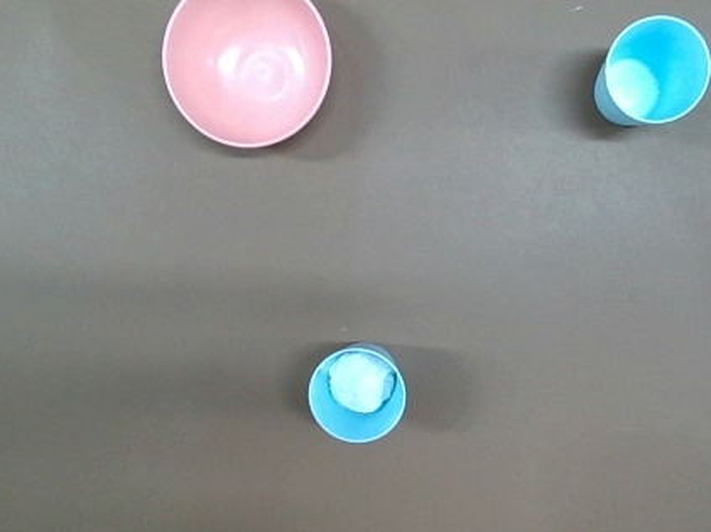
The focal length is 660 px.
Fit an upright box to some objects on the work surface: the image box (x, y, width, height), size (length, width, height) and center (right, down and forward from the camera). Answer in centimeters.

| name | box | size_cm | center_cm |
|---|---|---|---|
| blue cup | [594, 15, 117, 112] | [7.9, 7.5, 6.2] | [22.7, -15.2, 50.9] |
| blue cup | [309, 343, 98, 101] | [7.3, 7.2, 6.4] | [0.3, 10.7, 55.7] |

